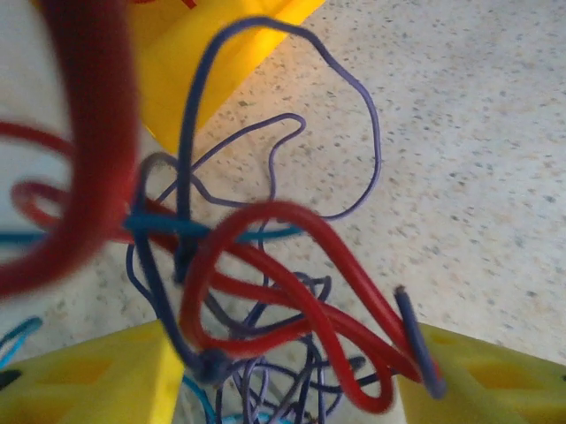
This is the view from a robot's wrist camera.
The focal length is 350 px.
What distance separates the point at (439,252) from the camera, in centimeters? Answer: 13.8 cm
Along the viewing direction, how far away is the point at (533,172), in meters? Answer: 0.156 m
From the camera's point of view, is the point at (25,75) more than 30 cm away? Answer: No
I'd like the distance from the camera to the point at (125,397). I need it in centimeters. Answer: 6.2 cm
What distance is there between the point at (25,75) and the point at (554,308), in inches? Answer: 9.5 in
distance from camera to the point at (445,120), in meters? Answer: 0.164 m
